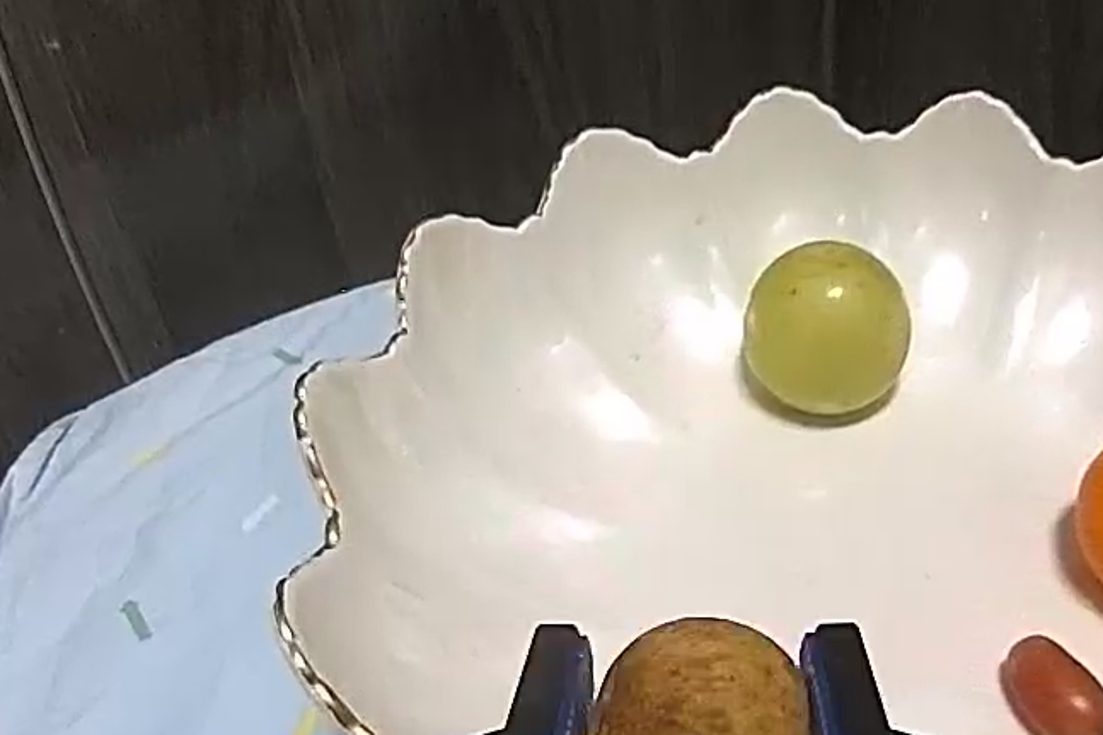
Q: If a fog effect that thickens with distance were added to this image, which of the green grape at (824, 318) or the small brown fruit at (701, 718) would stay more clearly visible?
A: the small brown fruit
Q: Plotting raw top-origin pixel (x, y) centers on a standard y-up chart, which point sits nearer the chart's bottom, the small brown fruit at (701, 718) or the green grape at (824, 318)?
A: the green grape
